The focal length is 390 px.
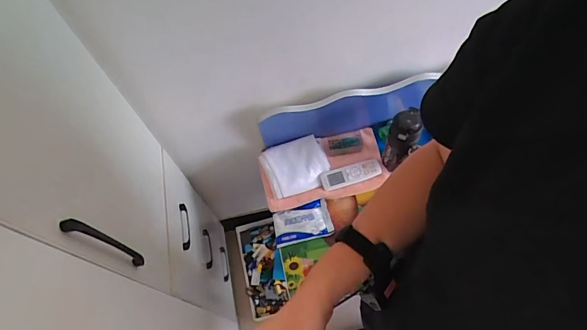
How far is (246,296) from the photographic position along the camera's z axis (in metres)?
1.45

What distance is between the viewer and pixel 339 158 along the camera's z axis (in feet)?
3.45

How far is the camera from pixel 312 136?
3.521ft

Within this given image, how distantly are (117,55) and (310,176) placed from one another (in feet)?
1.78

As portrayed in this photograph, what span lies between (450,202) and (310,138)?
0.75 meters

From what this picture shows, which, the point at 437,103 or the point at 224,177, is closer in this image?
the point at 437,103

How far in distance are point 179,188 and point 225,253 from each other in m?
0.36

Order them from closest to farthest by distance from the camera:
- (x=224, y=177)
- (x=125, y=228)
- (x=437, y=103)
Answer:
(x=437, y=103), (x=125, y=228), (x=224, y=177)

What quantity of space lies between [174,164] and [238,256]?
58.8 cm

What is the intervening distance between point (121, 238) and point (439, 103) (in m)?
0.97

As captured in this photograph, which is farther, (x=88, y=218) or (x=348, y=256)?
(x=88, y=218)

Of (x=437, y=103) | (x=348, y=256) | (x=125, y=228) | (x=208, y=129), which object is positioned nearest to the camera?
(x=437, y=103)

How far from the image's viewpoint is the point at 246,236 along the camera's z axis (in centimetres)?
153.5

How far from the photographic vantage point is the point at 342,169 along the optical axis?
103.5 centimetres

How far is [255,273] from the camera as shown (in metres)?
1.47

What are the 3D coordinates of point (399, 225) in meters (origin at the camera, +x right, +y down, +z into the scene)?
(0.133, 0.076, 0.492)

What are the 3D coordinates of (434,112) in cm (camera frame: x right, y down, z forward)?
(14.1, -5.2, 39.1)

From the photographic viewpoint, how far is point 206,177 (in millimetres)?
1165

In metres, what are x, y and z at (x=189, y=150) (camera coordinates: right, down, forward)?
(-0.271, -0.038, 1.027)

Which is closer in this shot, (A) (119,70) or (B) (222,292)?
(A) (119,70)

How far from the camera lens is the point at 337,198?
40.34 inches

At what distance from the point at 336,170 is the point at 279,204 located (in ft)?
0.58

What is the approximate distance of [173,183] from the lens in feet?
3.59
